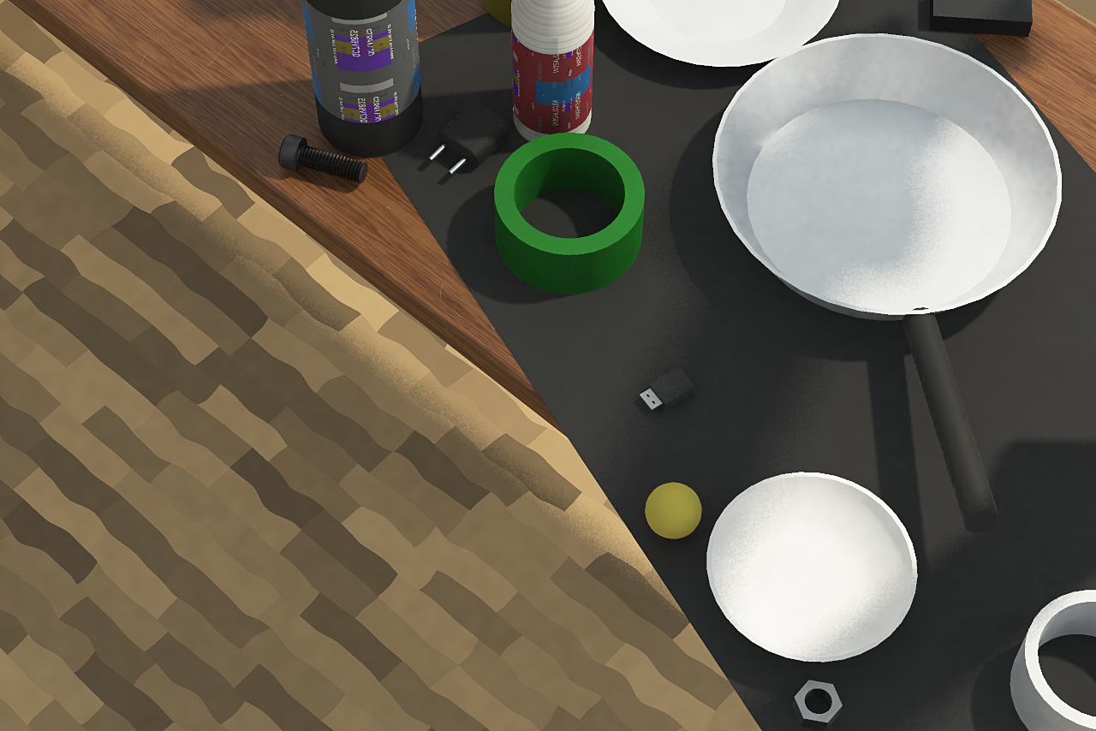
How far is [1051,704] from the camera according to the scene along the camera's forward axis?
4.207 ft

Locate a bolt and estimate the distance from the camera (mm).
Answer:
(318, 160), 1528 mm

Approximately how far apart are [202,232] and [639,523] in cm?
119.2

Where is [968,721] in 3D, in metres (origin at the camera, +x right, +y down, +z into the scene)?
(0.258, 0.218, 1.328)

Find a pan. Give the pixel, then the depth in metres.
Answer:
[892,198], 1.528 metres

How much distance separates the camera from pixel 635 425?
56.51 inches

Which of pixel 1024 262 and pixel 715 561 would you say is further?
pixel 1024 262

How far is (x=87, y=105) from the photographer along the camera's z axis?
8.416 ft

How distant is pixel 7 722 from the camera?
216.1 cm

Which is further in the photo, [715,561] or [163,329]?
[163,329]

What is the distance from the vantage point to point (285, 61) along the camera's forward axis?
5.237 ft

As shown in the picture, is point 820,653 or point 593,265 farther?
point 593,265

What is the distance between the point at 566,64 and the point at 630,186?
3.70 inches

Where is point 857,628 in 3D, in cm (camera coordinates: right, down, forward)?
(19.3, 16.4, 135.0)

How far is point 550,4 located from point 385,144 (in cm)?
17.6

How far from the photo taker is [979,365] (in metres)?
1.460

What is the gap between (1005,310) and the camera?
148.4 centimetres

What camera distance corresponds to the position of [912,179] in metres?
1.536

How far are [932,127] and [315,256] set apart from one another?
1046 mm
